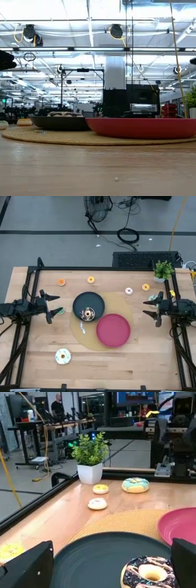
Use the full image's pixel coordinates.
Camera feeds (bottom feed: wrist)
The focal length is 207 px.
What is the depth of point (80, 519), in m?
0.493
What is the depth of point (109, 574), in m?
0.307
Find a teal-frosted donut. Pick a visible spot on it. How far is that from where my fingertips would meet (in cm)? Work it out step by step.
Where the fingertips would meet: at (110, 544), depth ≈ 11.0 cm
Teal-frosted donut: at (135, 485), depth ≈ 62.6 cm
Forward = object depth - fingertip depth = 62.6 - 11.0 = 51.6 cm
Right of the fingertips ≈ 12.3 cm
Down from the fingertips ≈ -9.0 cm
Total distance = √(forward² + right² + down²) = √(51.6² + 12.3² + (-9.0)²) = 53.8 cm
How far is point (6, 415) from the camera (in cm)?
446.5
